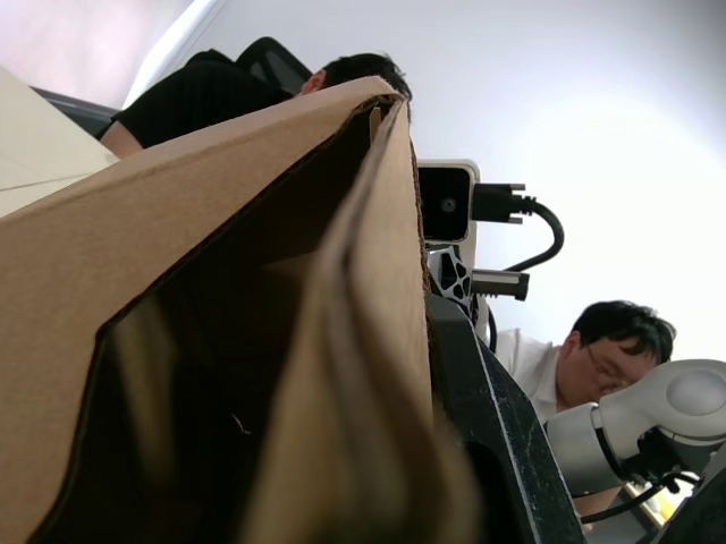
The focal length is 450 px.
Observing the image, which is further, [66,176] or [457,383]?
[66,176]

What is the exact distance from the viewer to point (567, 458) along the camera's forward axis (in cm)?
32.6

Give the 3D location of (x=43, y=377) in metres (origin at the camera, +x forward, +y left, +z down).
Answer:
(0.053, 0.038, 0.013)

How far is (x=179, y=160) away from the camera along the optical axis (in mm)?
56

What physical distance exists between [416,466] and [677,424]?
1.058ft

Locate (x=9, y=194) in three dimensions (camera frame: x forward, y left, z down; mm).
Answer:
(395, 319, -69)

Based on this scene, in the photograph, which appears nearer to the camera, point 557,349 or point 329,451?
point 329,451

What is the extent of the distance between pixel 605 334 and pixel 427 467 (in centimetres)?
102.3

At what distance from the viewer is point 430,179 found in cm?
23.2

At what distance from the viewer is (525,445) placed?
0.063 m

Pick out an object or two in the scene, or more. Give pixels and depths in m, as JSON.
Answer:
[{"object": "person", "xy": [608, 351], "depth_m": 0.926}, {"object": "cardboard wall", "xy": [339, 373], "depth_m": 0.054}]

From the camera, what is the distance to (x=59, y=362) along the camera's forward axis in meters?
0.053

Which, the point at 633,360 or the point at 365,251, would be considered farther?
the point at 633,360

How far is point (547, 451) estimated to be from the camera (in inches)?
2.50

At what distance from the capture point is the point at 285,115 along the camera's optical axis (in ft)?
0.203

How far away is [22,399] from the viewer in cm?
5.2

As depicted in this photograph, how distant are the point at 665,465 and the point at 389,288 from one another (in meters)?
0.333

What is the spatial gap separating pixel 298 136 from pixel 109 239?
0.089 feet
